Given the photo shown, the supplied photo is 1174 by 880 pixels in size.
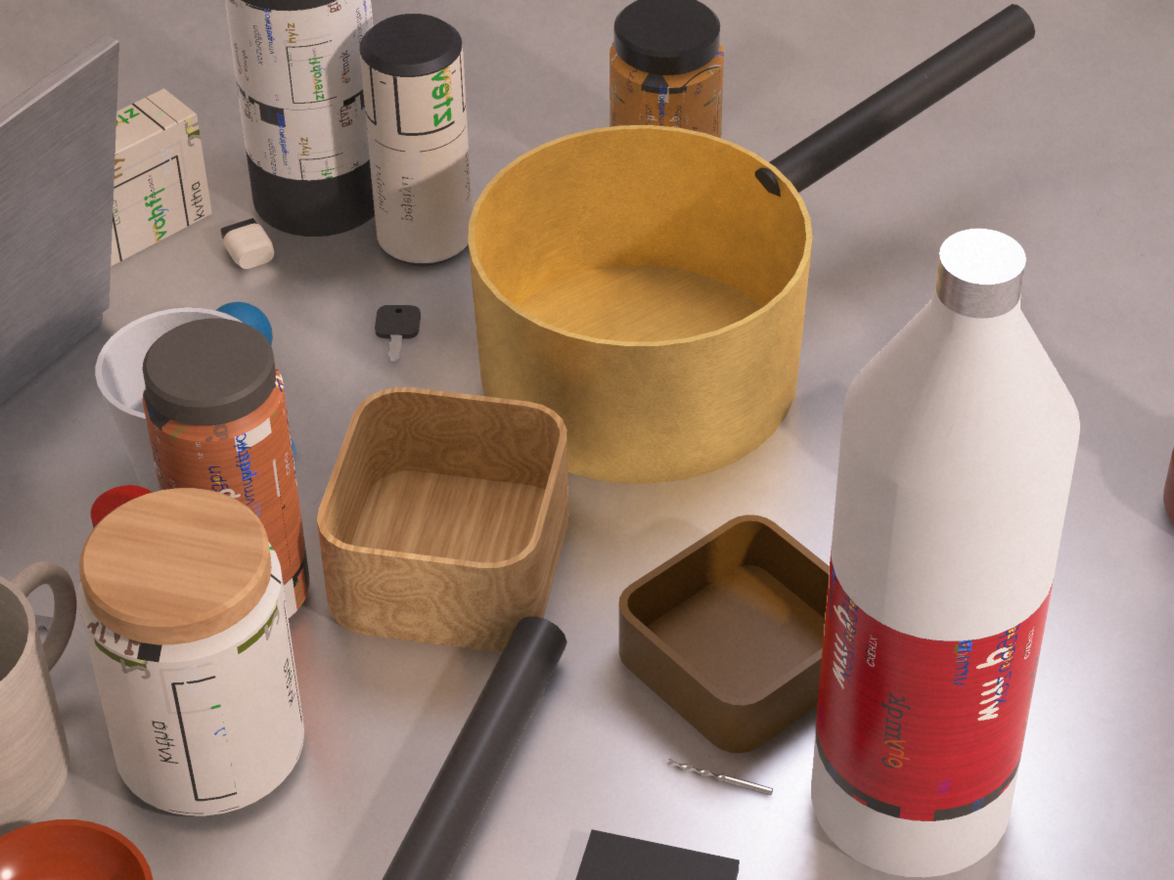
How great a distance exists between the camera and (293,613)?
3.803 feet

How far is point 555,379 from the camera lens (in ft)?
3.874

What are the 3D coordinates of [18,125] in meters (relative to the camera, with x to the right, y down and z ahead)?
(-0.260, -0.144, 1.119)

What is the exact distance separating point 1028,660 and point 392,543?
346mm

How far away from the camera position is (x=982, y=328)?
2.834 ft

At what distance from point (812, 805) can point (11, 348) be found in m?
0.470

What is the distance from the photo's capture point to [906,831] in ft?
3.369

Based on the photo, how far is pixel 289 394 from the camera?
1.266 meters

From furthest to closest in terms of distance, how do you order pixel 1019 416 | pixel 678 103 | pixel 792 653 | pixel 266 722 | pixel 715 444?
pixel 678 103, pixel 715 444, pixel 792 653, pixel 266 722, pixel 1019 416

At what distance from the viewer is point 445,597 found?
1.120 m

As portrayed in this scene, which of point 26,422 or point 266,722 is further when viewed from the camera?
point 26,422

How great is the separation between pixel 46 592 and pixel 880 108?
48.4 cm

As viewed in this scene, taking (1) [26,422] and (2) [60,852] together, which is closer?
(2) [60,852]

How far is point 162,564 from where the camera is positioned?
1007 millimetres

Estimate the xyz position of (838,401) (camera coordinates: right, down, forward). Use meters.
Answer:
(0.129, -0.020, 1.258)

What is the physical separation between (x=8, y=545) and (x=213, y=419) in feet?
0.652

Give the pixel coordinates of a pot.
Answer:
(671, 273)

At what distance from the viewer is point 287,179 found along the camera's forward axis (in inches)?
52.37
